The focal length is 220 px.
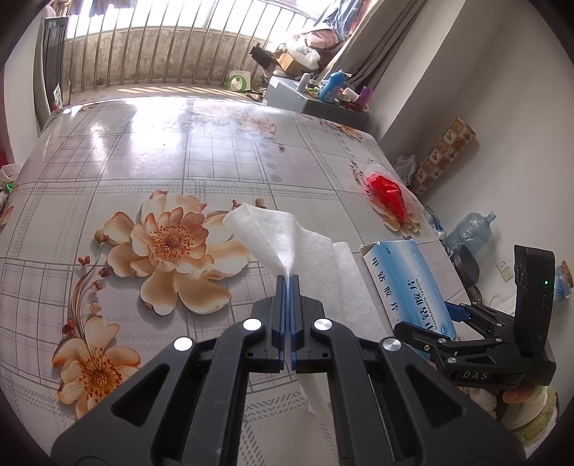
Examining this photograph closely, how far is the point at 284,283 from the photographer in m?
0.114

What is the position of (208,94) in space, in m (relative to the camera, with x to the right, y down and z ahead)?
(-0.701, -1.167, 1.582)

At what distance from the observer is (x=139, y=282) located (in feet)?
0.436

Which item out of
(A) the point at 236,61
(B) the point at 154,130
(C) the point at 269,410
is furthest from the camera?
(A) the point at 236,61

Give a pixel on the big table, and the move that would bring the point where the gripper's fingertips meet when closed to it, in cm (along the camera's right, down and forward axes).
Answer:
(108,172), offset (-19.7, -9.5, 4.5)

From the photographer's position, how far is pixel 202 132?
0.278 m

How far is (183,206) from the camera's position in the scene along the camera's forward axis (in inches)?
7.51

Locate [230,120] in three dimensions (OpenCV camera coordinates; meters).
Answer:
(-0.096, -0.175, 0.323)

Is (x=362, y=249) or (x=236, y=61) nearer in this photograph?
(x=362, y=249)

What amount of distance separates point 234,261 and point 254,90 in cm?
220.6

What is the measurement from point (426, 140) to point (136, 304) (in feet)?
6.430

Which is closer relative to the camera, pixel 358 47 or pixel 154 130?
pixel 154 130

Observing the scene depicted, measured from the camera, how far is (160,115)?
0.271m

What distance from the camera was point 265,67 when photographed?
143.5 cm

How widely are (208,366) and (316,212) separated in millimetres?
213

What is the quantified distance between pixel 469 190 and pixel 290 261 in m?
1.822

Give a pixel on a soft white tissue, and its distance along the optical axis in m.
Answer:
[287,236], 0.145 m

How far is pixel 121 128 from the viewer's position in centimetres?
22.3

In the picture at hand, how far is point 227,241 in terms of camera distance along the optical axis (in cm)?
18.6
